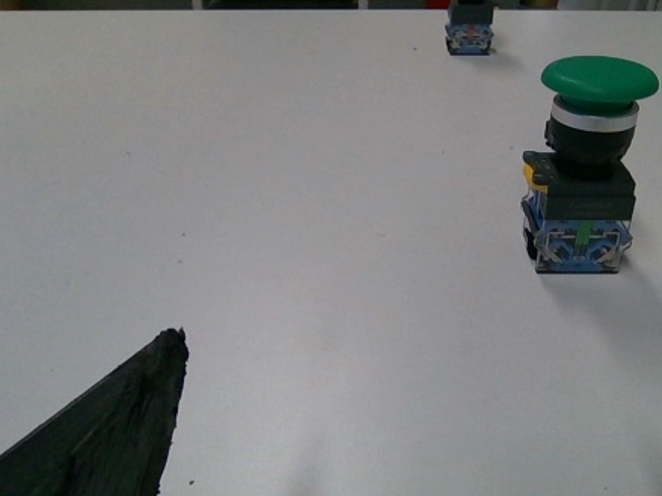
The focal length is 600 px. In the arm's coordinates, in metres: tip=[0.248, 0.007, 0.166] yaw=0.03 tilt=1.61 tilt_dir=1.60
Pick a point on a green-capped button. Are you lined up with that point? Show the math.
Green-capped button: pixel (588, 169)
Where the gripper would land if lowered vertically: below the image
Offset right in the image ≈ 0.069 m
Offset up in the image ≈ 0.121 m
Image right, in the arm's axes = (cos(yaw), sin(yaw)) = (cos(0.03), sin(0.03)) = (1.000, 0.030)
Image up, in the arm's axes = (-sin(yaw), cos(yaw)) = (-0.030, 1.000)
Move = offset right × image right + offset up × image up = 0.069 × (1.000, 0.030) + 0.121 × (-0.030, 1.000) = (0.065, 0.123) m
Goal = tip + move = (0.248, 0.007) + (0.065, 0.123) = (0.313, 0.130) m
Distance to move = √(0.065² + 0.123²) = 0.139 m
Lined up (within 0.02 m)? 0.139 ≥ 0.02, so no
